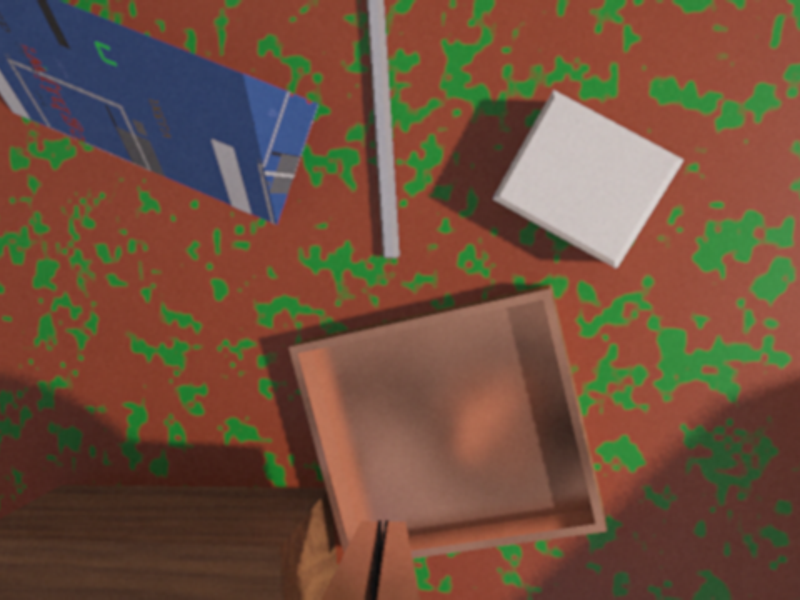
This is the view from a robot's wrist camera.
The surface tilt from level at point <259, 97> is 90°.
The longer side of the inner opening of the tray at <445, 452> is 2.5 in.
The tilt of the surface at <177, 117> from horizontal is 52°.
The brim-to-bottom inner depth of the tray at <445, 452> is 0.4 in.
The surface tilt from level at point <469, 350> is 0°.
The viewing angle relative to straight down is 16°.
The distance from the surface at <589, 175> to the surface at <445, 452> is 3.2 in.
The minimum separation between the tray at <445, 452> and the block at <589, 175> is 0.5 in.
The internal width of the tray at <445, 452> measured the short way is 2.2 in.
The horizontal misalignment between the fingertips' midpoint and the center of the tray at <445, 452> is 0.6 in.
